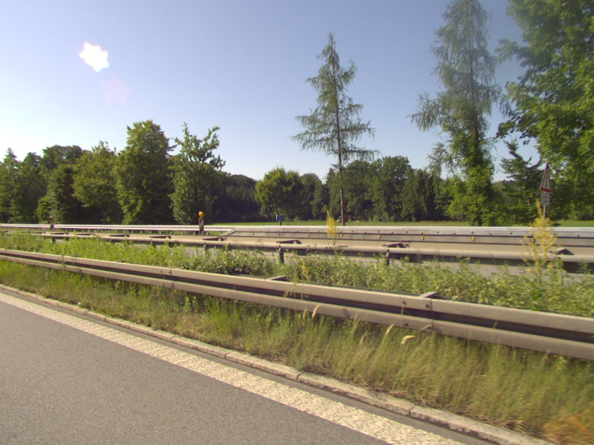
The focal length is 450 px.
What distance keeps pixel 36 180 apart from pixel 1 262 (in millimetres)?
58813

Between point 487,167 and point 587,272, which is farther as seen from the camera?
point 487,167

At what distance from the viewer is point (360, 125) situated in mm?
22829

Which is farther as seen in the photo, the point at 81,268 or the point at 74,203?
the point at 74,203

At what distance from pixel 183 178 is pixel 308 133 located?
11.6m

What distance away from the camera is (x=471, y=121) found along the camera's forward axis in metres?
19.5

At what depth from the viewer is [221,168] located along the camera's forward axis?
33.2m

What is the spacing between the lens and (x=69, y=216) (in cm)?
4839

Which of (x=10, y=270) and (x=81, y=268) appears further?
(x=10, y=270)

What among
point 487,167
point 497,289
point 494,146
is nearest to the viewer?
point 497,289

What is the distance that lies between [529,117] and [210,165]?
21.8m

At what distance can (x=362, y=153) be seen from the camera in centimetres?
2330

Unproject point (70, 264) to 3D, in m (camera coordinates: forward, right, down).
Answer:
(8.88, -4.56, 0.82)

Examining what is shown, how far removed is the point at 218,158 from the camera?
108ft

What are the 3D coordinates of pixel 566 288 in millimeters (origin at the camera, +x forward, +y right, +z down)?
(4447, 2635, 622)

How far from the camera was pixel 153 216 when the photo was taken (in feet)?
120

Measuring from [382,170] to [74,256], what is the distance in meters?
18.4

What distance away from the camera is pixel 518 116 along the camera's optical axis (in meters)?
17.9

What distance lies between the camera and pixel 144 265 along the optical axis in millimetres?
7863

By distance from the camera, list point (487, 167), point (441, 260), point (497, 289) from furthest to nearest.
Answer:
point (487, 167) → point (441, 260) → point (497, 289)

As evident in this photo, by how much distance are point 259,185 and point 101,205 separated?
24.7 metres

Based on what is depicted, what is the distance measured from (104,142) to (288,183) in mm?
26642

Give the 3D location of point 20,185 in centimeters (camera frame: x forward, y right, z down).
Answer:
(6221, -3923, -516)
